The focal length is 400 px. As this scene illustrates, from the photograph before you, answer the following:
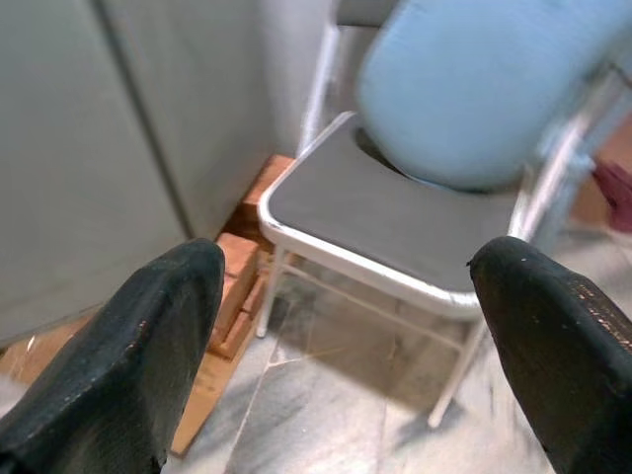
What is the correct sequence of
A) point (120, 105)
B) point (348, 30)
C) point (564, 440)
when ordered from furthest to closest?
point (348, 30) > point (120, 105) > point (564, 440)

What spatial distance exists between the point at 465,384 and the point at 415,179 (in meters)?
0.475

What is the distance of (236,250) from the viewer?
84.2 centimetres

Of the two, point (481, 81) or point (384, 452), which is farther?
point (384, 452)

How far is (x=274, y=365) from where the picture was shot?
87.9 cm

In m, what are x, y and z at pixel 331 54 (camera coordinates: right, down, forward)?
(0.029, -0.319, 0.724)

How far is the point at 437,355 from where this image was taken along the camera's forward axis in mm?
896

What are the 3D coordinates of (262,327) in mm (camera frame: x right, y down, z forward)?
(-119, 213, 903)

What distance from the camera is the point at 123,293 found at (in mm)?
70

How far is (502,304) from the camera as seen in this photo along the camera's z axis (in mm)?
89

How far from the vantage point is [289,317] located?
0.953 meters

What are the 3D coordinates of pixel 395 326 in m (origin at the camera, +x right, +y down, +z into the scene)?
(0.187, 0.220, 0.942)

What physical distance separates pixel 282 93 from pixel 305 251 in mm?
509

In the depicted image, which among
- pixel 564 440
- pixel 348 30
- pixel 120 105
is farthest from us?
pixel 348 30

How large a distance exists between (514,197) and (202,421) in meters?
0.709

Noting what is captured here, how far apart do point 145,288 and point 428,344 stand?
92.4 cm

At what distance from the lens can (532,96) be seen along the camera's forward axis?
55.1 cm

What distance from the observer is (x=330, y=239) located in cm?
58.2

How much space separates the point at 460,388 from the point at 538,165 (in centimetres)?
49.6

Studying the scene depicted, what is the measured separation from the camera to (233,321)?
0.847m

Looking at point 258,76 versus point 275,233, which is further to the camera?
point 258,76

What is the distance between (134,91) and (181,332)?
1.776 ft

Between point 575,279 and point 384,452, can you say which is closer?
point 575,279
